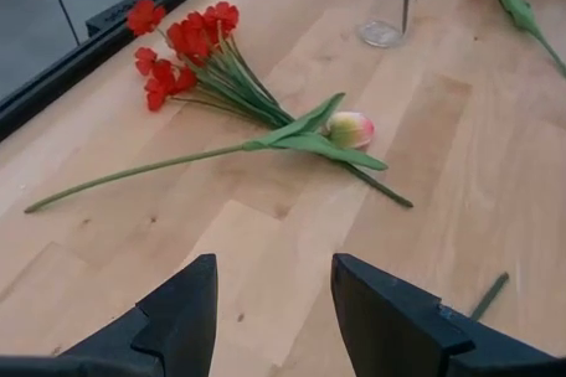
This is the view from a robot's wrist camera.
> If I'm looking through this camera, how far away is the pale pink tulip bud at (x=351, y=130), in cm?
33.2
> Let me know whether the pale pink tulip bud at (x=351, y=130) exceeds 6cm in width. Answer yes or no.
No
